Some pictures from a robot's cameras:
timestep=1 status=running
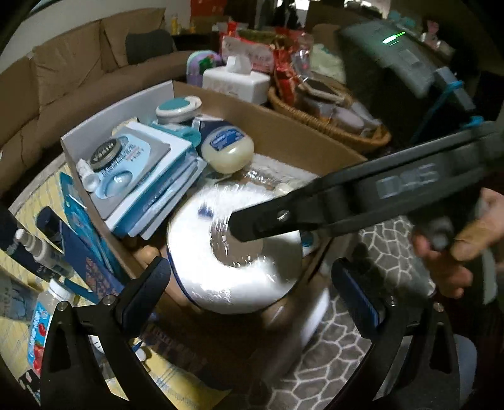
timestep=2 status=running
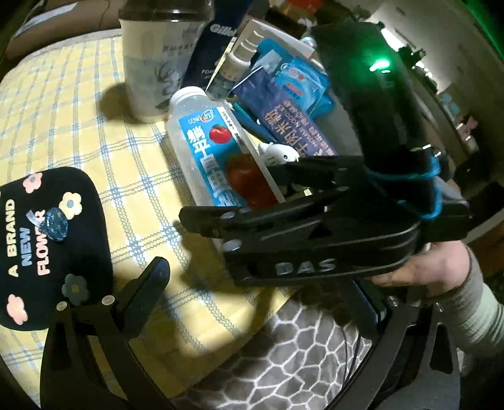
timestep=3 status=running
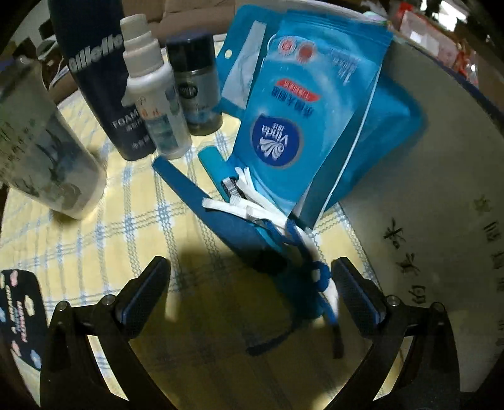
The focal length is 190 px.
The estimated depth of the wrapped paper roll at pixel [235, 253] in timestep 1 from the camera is 12.9 cm.
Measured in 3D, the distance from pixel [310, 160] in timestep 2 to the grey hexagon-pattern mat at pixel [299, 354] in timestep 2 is 18.9 cm.
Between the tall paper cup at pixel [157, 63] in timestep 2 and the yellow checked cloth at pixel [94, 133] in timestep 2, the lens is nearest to the tall paper cup.
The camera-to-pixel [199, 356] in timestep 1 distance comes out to 12.5 cm.
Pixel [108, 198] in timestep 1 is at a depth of 18.3 cm.
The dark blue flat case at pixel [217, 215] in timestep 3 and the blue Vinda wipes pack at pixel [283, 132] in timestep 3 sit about 6.2 cm from each other.
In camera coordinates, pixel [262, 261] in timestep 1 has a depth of 12.9 cm.
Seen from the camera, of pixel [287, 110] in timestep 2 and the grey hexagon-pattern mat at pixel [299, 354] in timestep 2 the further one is pixel [287, 110] in timestep 2.
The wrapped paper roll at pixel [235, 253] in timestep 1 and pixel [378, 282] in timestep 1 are 23.0 cm apart.
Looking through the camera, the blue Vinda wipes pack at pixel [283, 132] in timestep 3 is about 9.4 cm away.
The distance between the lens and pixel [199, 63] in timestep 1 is 48.1 cm.
